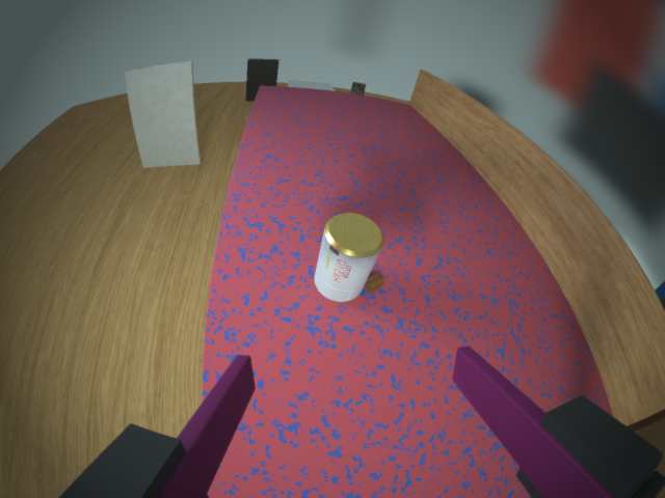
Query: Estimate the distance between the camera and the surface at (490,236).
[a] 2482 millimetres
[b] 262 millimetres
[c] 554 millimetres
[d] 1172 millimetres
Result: [c]
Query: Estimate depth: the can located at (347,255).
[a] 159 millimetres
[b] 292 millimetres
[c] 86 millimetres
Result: [b]
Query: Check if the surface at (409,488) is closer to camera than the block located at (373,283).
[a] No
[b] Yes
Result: [b]
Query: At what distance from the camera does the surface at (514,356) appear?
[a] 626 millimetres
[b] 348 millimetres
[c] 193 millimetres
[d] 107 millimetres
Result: [b]
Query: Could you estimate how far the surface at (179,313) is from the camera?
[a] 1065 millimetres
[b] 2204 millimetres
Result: [a]
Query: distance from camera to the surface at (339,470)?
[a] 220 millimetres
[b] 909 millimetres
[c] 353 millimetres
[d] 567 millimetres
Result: [a]
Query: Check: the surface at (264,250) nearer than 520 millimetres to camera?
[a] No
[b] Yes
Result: [b]
